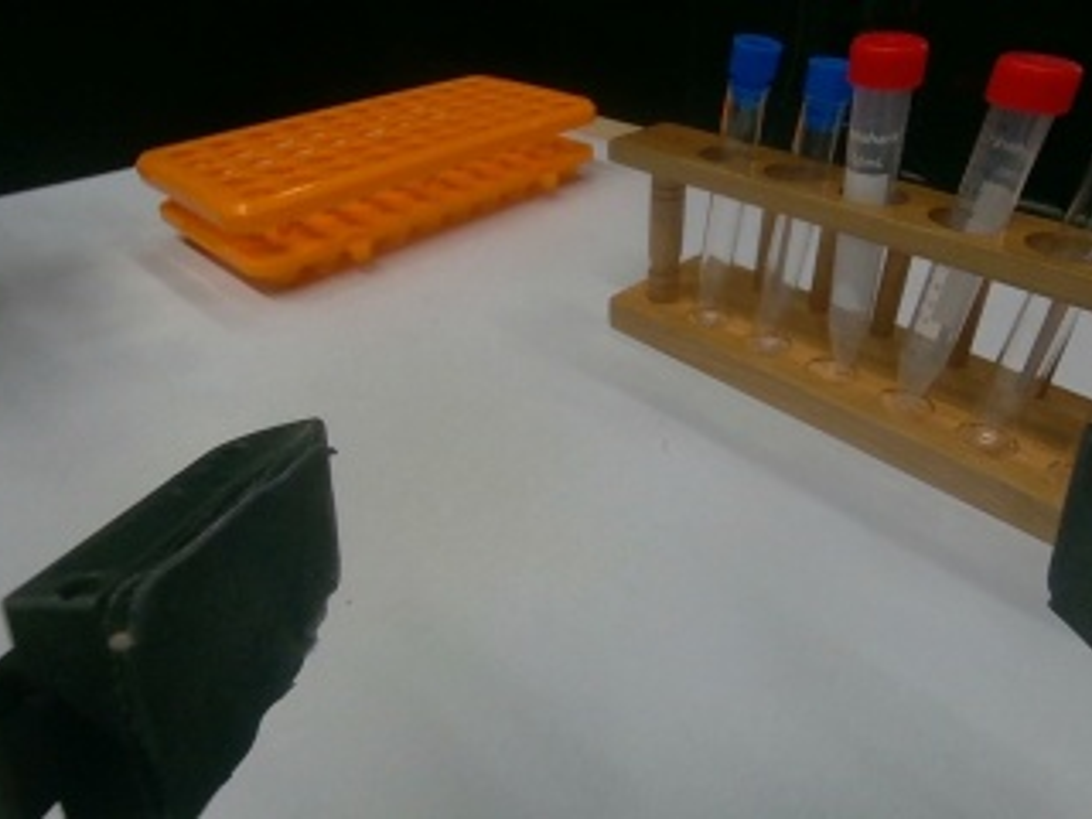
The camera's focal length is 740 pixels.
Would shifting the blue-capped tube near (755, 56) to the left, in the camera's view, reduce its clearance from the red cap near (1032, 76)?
no

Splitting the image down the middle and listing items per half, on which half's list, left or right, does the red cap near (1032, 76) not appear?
left

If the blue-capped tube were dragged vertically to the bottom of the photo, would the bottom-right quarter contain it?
yes

